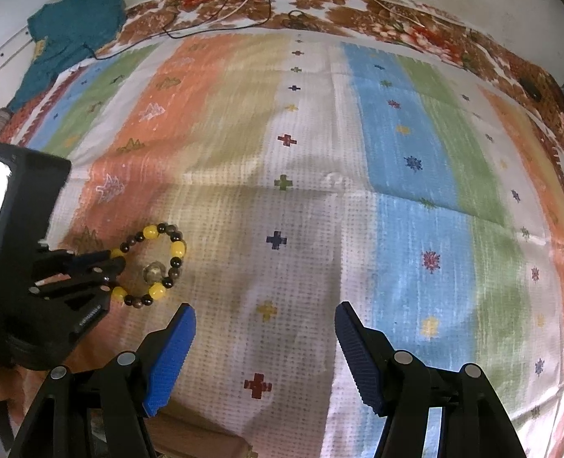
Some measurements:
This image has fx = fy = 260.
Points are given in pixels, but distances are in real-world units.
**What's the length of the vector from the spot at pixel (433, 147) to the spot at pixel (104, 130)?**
441 mm.

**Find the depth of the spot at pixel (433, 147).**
269 mm.

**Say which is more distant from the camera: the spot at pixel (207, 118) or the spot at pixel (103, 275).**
The spot at pixel (207, 118).

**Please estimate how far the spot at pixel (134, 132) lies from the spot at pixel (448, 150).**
405 mm.

